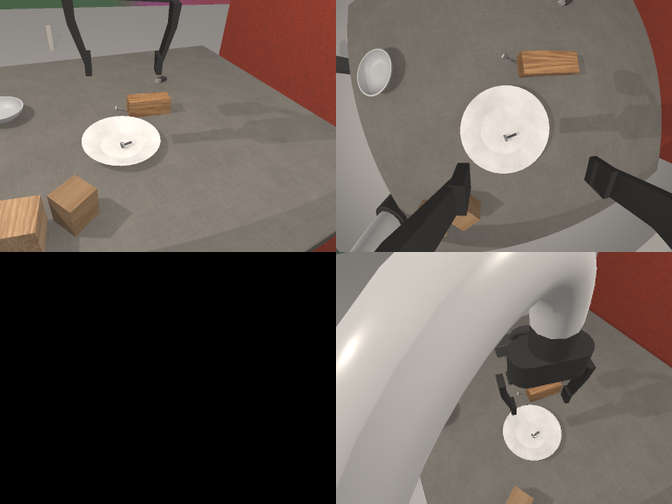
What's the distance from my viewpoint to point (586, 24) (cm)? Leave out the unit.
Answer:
25.5
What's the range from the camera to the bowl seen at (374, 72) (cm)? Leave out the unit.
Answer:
21.9
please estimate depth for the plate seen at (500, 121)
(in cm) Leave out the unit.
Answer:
26.5
